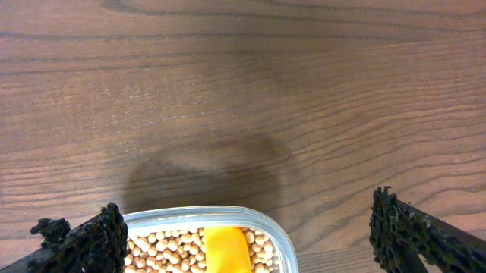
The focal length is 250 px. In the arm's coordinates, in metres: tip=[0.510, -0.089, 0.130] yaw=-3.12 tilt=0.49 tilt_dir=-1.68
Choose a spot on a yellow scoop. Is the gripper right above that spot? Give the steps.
Yellow scoop: pixel (226, 250)
Going straight down, the gripper lands at: (231, 180)
Error right in the image ≈ -0.005 m
Error up in the image ≈ -0.039 m
Image right, in the arm's axes = (cos(yaw), sin(yaw)) = (cos(-3.12), sin(-3.12)) = (-1.000, -0.022)
Image up, in the arm's axes = (-sin(yaw), cos(yaw)) = (0.022, -1.000)
Move = error right × image right + error up × image up = -0.005 × (-1.000, -0.022) + (-0.039) × (0.022, -1.000) = (0.004, 0.039) m
New position = tip + move = (0.510, -0.089) + (0.004, 0.039) = (0.514, -0.050) m
Distance to move = √(0.004² + 0.039²) = 0.039 m
Lined up (within 0.02 m)? 0.039 ≥ 0.02, so no
